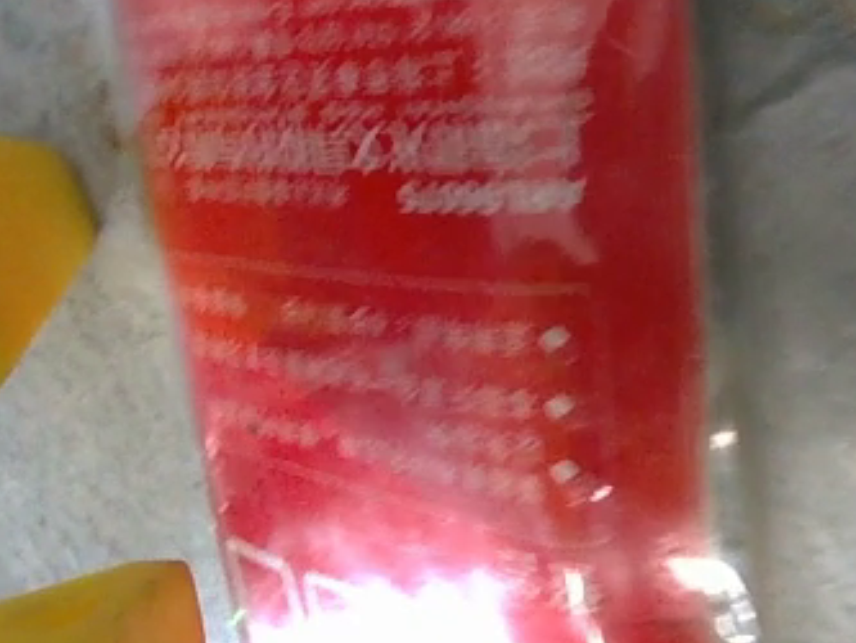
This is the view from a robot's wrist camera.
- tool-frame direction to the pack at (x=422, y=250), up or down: up
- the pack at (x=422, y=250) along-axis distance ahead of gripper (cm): 1.9
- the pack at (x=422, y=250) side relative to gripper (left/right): left
